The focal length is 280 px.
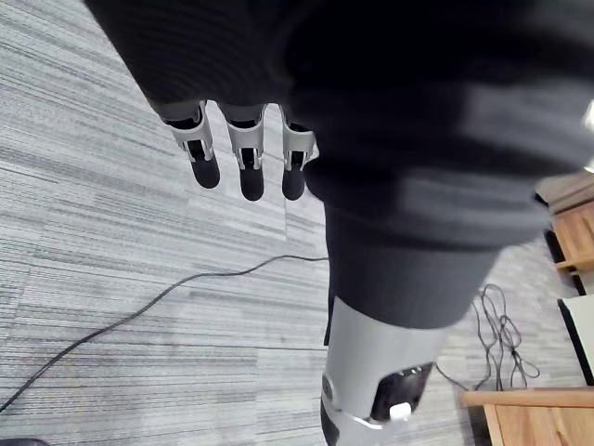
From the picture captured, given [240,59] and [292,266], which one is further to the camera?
[292,266]

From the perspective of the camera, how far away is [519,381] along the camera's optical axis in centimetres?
132.6

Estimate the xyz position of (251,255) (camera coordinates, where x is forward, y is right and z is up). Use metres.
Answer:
(0.766, -0.146, -0.065)

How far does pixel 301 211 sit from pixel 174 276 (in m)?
0.442

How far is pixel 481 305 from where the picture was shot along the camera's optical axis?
4.517 feet

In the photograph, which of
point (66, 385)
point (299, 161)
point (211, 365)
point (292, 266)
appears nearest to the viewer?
point (299, 161)

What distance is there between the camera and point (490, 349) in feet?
4.205

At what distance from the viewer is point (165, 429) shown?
0.531 metres

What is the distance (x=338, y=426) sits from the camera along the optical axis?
0.076m

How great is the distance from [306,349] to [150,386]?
372 millimetres

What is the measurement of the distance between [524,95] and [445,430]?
121.3cm

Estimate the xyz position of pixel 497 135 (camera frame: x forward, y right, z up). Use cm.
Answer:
(4.0, 2.8, 1.4)

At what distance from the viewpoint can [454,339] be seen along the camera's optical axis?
1.151 meters

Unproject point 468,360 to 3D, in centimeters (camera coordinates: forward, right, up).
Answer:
(115.4, 67.3, -53.2)

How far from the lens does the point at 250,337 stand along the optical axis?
683mm

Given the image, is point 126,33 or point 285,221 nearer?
point 126,33

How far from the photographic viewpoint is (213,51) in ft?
0.208

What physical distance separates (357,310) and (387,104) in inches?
1.59

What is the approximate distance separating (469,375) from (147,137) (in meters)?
1.391

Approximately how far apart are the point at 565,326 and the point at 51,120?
115.00 inches

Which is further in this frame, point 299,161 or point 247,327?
point 247,327

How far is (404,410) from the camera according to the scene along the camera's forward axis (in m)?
0.068

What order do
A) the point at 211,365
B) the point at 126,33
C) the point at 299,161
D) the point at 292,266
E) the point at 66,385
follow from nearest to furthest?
1. the point at 126,33
2. the point at 299,161
3. the point at 66,385
4. the point at 211,365
5. the point at 292,266
